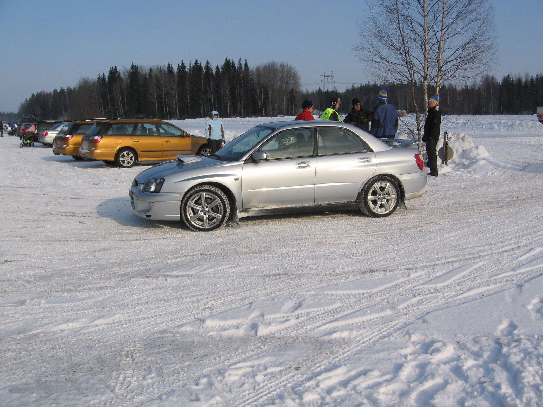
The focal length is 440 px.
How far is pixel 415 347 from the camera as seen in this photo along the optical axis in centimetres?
319

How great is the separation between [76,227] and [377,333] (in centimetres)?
525

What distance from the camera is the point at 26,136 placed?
2670cm

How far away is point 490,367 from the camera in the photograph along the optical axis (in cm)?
292

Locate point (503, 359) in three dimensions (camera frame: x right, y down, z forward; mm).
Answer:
(1570, 1055, 3012)

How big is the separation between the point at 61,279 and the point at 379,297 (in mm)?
3260

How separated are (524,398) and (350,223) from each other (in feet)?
14.5

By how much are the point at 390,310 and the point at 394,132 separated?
23.3 feet

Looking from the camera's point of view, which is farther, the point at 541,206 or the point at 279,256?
the point at 541,206

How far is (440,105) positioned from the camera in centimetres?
1402

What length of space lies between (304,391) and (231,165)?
4236mm

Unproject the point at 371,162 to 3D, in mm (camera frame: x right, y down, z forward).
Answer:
(1589, -642, 7039)

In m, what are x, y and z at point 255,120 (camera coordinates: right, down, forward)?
(-2.27, -11.99, 63.97)

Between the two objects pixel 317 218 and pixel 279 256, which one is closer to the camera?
pixel 279 256

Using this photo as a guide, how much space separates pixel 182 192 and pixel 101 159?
30.2ft

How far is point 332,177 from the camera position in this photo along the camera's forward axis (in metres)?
6.84

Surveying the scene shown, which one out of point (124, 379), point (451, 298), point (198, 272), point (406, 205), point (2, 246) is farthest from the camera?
point (406, 205)

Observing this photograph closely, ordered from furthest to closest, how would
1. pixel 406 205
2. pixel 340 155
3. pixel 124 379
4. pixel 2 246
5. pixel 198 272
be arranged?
pixel 406 205 → pixel 340 155 → pixel 2 246 → pixel 198 272 → pixel 124 379

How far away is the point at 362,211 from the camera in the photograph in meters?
7.19

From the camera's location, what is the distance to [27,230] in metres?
6.79

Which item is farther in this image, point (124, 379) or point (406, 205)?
point (406, 205)

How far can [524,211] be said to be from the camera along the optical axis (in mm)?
7492

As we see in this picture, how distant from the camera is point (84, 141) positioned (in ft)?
48.9
